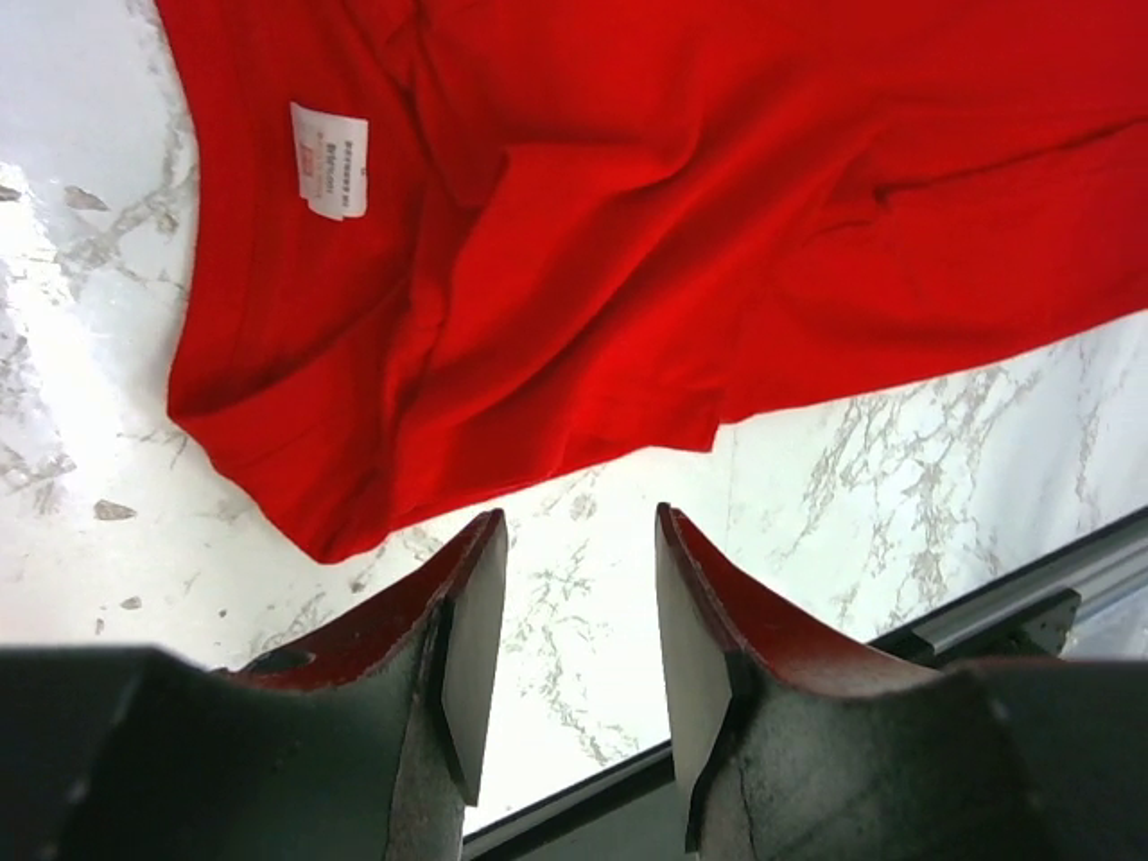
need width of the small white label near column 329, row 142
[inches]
0.7 in
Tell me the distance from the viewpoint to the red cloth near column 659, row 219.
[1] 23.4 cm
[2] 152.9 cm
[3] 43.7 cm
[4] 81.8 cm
1
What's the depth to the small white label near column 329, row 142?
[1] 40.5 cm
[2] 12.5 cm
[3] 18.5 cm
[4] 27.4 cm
3
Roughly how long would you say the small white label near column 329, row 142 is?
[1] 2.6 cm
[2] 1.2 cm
1
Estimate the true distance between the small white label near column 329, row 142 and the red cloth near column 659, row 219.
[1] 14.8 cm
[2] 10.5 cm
2
